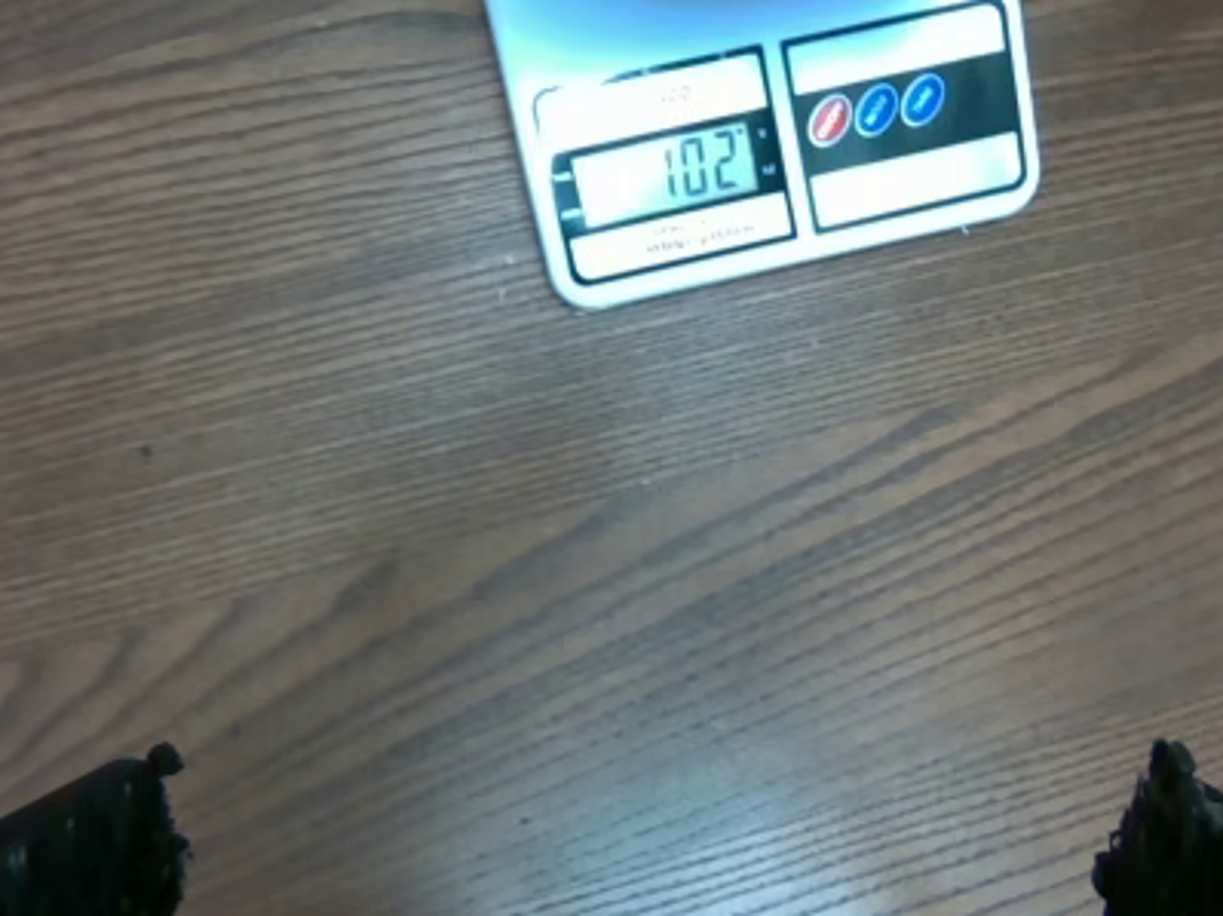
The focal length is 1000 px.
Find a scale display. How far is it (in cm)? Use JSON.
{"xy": [694, 170], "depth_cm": 29.2}
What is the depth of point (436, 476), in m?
0.309
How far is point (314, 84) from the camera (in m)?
0.296
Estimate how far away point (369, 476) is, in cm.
30.7
